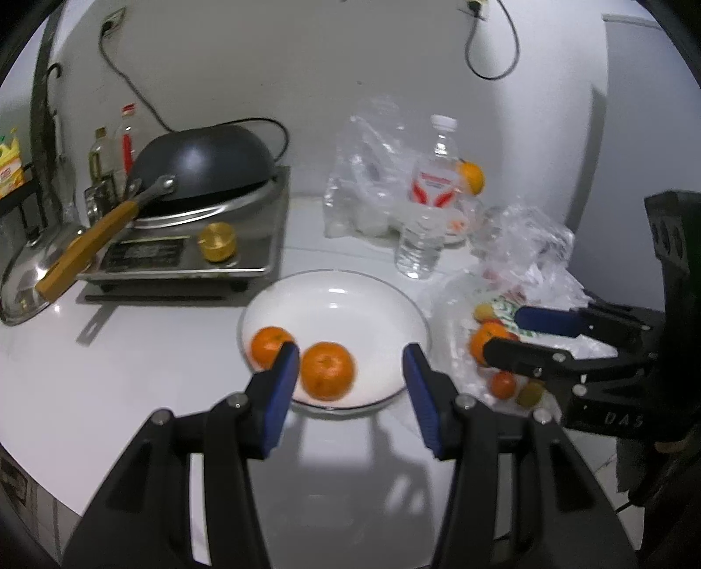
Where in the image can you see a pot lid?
[26,280]

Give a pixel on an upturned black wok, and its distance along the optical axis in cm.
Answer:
(202, 166), 32.2 cm

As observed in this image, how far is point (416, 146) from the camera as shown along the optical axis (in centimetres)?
60.2

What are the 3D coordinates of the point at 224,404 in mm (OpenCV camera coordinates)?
(-39, 39, 72)

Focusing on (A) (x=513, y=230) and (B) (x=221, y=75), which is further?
(B) (x=221, y=75)

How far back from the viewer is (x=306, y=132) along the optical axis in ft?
1.84

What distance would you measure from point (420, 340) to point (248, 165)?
361mm

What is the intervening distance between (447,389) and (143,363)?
278 millimetres

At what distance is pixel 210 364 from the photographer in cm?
22.4

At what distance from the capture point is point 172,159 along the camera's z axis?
0.996ft

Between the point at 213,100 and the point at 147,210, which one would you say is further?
the point at 213,100

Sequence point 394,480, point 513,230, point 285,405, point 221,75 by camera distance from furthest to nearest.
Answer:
point 221,75, point 513,230, point 394,480, point 285,405

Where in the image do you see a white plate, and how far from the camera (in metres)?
[351,298], 0.306 metres

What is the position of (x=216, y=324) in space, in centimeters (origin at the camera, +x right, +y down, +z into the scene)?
(-14.5, 4.6, 26.8)

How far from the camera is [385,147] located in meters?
0.35

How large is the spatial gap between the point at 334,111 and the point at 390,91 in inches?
5.75

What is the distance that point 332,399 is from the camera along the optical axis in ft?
0.63

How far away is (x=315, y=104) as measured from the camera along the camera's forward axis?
1.709 feet

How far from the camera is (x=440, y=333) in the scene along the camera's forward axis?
0.28 m

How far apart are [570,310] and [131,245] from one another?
43.8 centimetres
